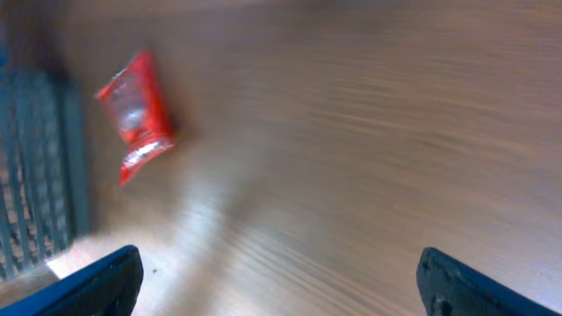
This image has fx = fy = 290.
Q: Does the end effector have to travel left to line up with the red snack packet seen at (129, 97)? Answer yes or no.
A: Yes
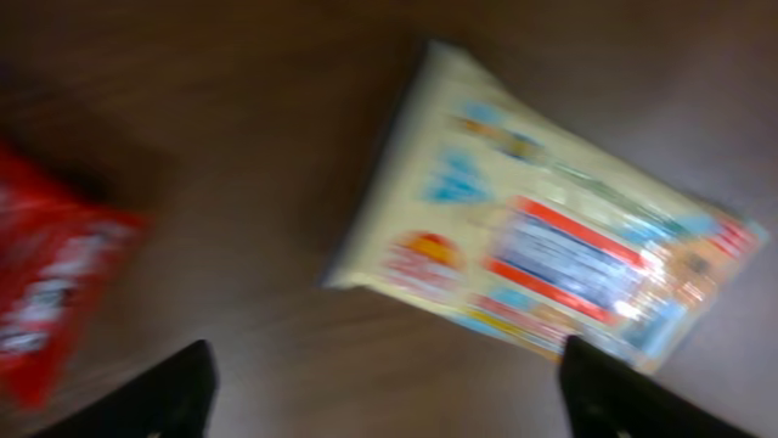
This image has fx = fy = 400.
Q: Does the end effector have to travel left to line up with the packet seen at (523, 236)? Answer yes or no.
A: No
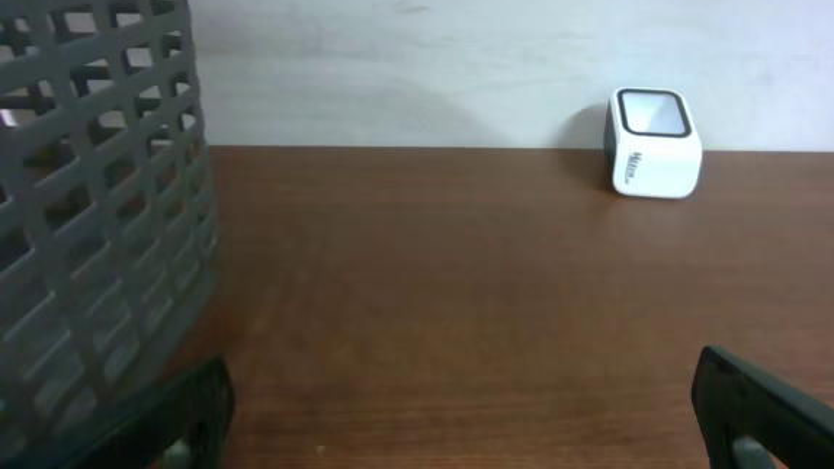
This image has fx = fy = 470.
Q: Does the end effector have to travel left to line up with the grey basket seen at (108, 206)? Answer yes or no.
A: Yes
